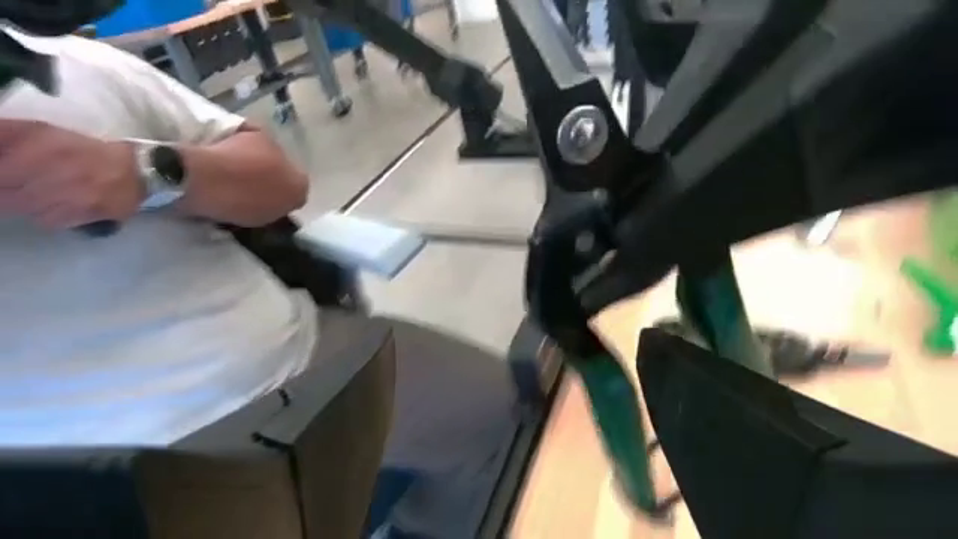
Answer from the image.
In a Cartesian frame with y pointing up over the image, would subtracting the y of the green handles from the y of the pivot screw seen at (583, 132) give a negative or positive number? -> positive
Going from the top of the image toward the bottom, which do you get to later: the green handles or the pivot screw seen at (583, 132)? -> the green handles
